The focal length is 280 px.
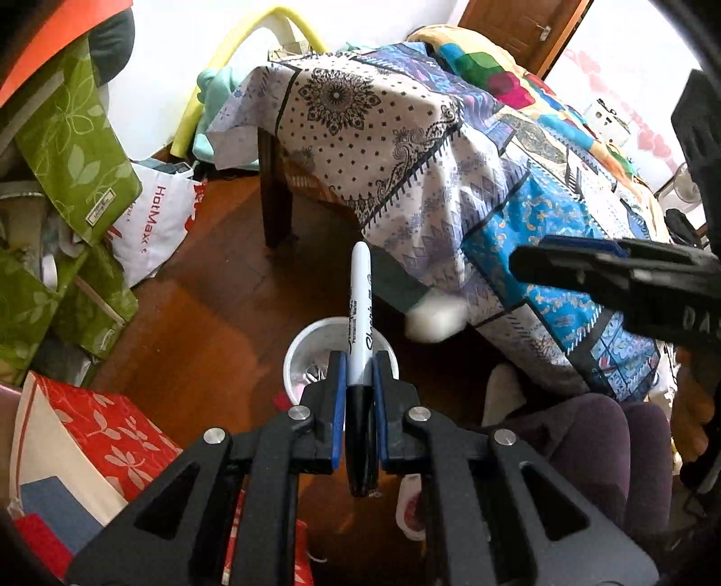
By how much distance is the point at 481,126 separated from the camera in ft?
1.102

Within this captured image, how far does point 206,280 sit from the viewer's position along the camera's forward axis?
2.020 ft

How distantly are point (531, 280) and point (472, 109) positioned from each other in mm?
332

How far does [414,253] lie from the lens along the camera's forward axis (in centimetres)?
33.5

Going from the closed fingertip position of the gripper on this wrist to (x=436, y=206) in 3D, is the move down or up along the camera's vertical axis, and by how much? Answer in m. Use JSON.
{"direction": "up", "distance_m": 0.131}

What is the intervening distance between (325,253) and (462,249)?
457 mm

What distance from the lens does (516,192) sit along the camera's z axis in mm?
298

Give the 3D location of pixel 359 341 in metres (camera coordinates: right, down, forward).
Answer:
(-0.001, 0.023, 0.123)

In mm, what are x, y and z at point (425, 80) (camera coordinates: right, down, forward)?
(93, -305, 308)

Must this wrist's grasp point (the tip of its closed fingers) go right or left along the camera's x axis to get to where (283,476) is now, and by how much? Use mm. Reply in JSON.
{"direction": "left", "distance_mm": 18}

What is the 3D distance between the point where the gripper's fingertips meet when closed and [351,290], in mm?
37

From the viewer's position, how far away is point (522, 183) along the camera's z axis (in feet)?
0.964

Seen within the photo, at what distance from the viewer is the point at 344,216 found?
394 millimetres

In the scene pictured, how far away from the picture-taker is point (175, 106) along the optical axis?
587 mm

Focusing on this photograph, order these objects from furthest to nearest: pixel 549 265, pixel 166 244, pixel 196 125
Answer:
pixel 196 125 → pixel 166 244 → pixel 549 265

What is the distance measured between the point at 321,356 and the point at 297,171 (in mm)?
354

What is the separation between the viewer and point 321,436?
0.234 ft

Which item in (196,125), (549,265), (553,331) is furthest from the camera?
(196,125)

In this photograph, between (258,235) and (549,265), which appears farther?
(258,235)

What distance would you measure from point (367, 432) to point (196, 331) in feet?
1.974

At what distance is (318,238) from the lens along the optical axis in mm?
739

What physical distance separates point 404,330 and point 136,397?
689 mm

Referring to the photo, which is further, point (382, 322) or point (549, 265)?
point (382, 322)

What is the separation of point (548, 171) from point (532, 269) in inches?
14.60

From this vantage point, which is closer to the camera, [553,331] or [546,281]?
[546,281]

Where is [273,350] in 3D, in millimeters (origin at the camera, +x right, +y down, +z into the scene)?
(-196, 135, 590)

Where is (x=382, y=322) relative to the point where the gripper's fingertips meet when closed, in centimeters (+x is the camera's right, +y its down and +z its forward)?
(5.3, 4.2, 54.6)
